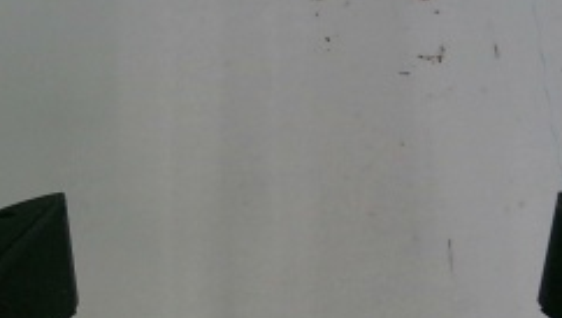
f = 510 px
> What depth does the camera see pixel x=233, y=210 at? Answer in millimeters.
Around 227 mm
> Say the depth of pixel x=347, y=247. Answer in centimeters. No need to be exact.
Around 23 cm
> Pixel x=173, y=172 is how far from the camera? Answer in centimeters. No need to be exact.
Around 23 cm
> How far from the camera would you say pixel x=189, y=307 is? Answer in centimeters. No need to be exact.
Around 22 cm
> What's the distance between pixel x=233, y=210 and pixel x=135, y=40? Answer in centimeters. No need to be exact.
Around 9 cm
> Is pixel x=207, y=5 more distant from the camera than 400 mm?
Nope
